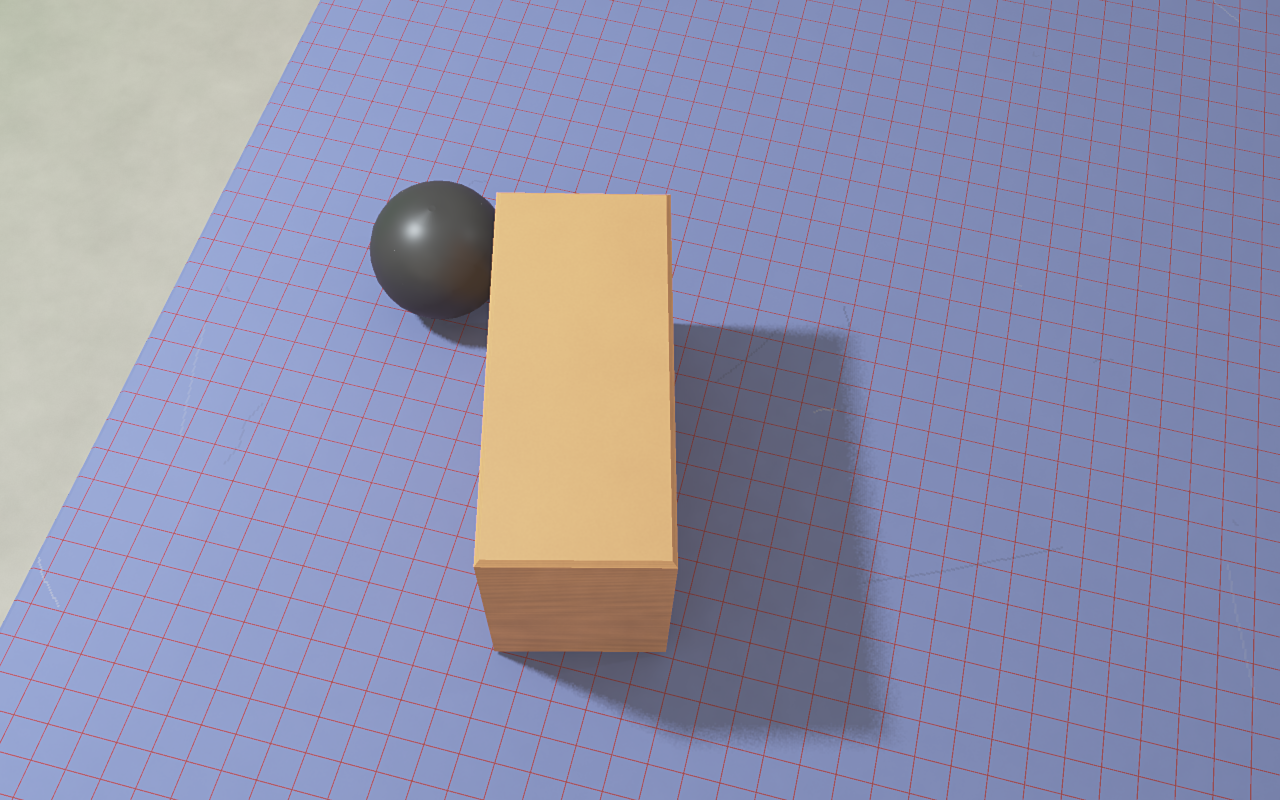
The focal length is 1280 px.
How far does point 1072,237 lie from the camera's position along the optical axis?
444 millimetres

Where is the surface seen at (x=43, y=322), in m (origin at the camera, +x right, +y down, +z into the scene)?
(-0.543, -0.071, 1.162)

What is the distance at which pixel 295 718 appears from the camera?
0.358 metres

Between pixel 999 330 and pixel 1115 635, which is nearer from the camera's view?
pixel 1115 635

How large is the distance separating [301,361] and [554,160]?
11.5cm

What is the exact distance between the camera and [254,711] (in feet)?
1.176

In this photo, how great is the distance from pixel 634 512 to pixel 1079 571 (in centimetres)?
15.3

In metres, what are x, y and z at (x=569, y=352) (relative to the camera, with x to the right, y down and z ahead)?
(-0.019, -0.012, 0.335)

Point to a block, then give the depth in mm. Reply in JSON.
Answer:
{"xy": [579, 426], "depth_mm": 325}

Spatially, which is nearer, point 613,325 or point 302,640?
point 613,325

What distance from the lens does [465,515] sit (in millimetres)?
388

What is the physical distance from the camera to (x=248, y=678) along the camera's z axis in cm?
36.3

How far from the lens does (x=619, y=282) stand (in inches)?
13.62

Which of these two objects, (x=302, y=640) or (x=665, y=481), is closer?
(x=665, y=481)

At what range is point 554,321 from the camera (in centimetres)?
33.9

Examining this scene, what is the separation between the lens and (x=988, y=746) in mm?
359

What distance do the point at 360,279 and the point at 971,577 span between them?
0.219 meters
